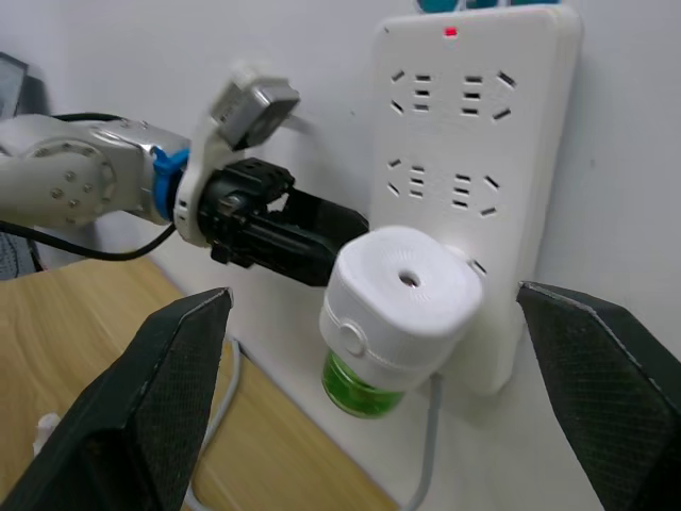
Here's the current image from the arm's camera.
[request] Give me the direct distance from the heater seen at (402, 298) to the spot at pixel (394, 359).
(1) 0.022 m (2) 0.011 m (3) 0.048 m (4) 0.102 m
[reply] 1
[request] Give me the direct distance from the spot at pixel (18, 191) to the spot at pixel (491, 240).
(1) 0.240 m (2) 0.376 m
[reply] 1
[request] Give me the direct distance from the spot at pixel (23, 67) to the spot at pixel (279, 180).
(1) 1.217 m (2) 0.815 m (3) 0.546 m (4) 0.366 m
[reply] 2
